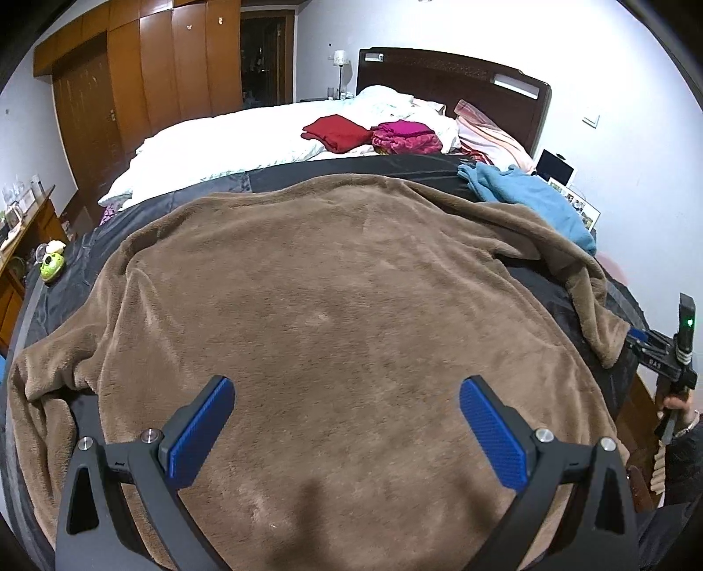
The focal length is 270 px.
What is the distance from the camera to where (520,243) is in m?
0.334

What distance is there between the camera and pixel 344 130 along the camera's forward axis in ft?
3.536

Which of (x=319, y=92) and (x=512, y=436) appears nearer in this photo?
(x=512, y=436)

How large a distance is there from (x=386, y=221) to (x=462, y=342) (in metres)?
0.202

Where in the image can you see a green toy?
(52, 266)

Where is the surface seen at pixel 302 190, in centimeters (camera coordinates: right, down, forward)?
(-6.8, -17.3, 40.1)

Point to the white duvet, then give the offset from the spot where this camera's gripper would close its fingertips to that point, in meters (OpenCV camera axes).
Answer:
(220, 149), offset (-0.571, -0.717, 0.865)

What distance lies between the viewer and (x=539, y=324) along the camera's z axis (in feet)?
0.868

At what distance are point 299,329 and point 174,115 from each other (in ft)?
10.951

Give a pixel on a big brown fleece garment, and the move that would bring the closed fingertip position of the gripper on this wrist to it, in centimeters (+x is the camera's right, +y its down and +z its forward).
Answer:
(330, 286), offset (-1.6, -4.9, 15.5)

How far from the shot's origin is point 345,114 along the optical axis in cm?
130.0

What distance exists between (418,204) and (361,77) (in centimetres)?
246.3

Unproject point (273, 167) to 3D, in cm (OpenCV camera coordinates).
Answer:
(-15.6, -28.6, 51.9)

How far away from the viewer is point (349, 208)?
0.369 meters

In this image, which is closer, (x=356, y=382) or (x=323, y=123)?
(x=356, y=382)

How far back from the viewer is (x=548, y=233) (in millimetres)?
299

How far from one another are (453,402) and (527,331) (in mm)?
136

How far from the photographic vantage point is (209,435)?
8.1 centimetres

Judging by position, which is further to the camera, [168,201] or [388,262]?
[168,201]

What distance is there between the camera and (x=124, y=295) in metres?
0.251
